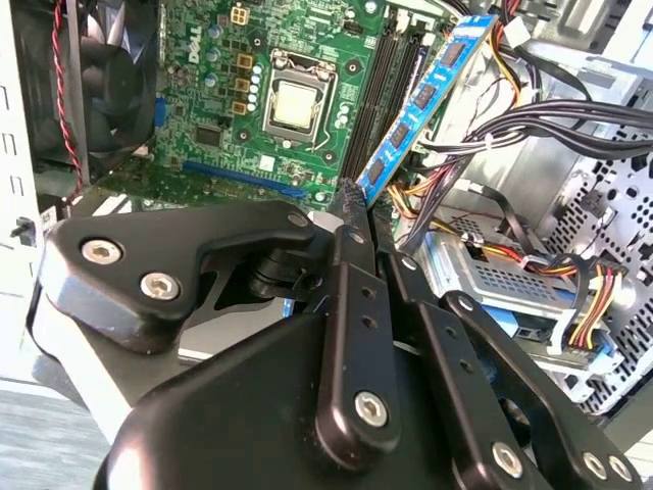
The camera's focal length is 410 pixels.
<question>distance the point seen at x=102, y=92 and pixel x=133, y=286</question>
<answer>Roughly 0.190 meters.</answer>
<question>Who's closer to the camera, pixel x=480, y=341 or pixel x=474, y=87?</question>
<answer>Pixel x=480, y=341.</answer>
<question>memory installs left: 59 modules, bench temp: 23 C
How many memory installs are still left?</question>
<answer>There are 59 modules left to install.</answer>
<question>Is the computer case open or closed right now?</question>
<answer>Open, internals exposed</answer>
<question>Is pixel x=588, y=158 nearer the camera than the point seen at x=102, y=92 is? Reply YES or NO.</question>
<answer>NO.</answer>
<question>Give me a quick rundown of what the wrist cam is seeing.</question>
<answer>A black multi-finger gripper is reaching into an opened desktop PC and holding a blue circuit stick with dark chips on it. Behind it is a green board with a square metal-framed chip and dark slots, with a black fan on the left. Bundles of black and coloured cables run along the right side by a perforated metal panel.</answer>
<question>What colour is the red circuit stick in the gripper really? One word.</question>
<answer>Blue</answer>
